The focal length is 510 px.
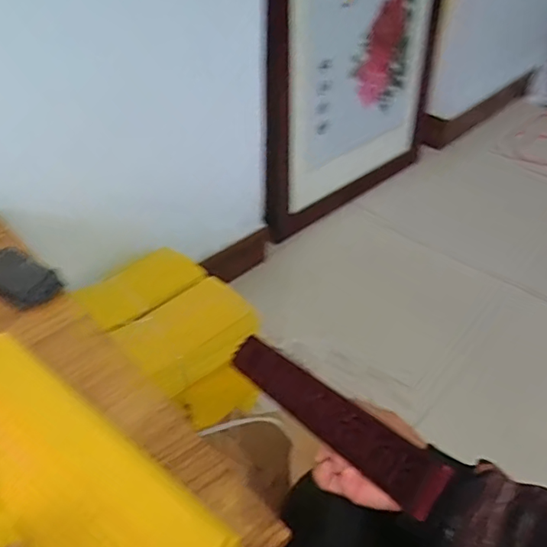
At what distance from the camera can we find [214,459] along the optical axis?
19.75 inches

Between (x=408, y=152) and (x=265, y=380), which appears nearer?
(x=265, y=380)

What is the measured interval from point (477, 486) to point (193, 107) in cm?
97.5

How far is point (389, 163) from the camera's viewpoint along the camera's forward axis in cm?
177.3

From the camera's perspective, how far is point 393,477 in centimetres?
38.1

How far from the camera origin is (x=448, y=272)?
138.3 centimetres

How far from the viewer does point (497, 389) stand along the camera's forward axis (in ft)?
4.368

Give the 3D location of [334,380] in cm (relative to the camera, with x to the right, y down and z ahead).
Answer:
(14.0, 24.4, 118.4)

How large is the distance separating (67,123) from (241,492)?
41.63 inches

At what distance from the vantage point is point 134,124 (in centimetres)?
121.5

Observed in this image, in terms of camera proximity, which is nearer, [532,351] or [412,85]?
[532,351]

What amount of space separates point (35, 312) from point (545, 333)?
3.771 feet

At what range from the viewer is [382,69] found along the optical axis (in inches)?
56.15

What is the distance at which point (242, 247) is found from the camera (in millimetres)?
1373

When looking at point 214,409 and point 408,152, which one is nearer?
point 214,409

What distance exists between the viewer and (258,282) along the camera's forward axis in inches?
56.82

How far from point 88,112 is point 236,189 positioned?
1.301ft

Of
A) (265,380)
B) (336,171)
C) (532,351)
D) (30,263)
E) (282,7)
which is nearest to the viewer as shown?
(265,380)

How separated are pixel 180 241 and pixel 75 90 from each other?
45.8cm

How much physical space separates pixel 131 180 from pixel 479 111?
4.418 feet

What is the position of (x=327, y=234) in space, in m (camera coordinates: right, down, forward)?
(0.159, -0.115, 1.522)

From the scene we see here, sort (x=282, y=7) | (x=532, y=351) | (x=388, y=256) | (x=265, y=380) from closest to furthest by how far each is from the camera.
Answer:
1. (x=265, y=380)
2. (x=282, y=7)
3. (x=532, y=351)
4. (x=388, y=256)

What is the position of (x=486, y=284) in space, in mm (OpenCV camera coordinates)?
(544, 28, 1326)
